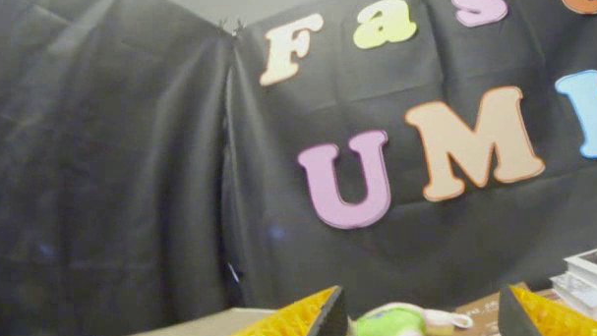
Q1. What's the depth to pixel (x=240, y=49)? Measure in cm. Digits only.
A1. 122.7

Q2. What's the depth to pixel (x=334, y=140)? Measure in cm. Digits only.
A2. 96.6

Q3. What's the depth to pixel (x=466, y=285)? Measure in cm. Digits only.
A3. 71.4

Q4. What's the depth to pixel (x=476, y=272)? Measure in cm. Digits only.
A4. 70.5

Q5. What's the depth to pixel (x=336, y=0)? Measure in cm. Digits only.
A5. 107.4

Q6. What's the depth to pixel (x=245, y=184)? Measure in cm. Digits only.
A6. 107.2

